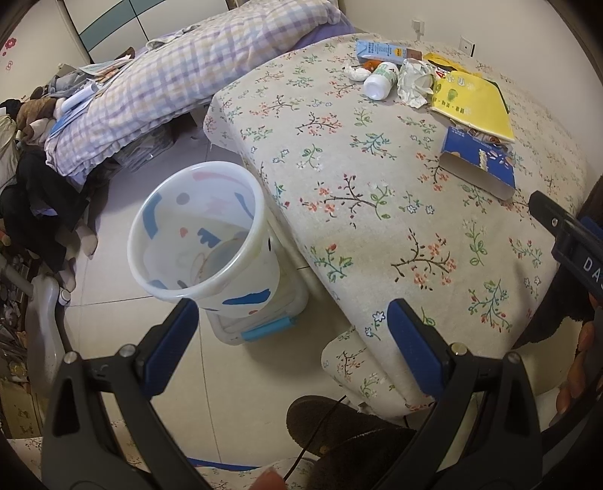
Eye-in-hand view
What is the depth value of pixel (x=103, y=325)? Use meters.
0.515 meters

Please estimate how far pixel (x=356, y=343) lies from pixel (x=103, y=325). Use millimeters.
738 millimeters

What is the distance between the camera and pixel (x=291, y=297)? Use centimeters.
36.1 centimeters

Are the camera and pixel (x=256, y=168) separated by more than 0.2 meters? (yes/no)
Yes

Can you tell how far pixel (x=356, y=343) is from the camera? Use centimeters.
27.8 centimeters

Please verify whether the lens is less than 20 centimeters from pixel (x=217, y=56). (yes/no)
No

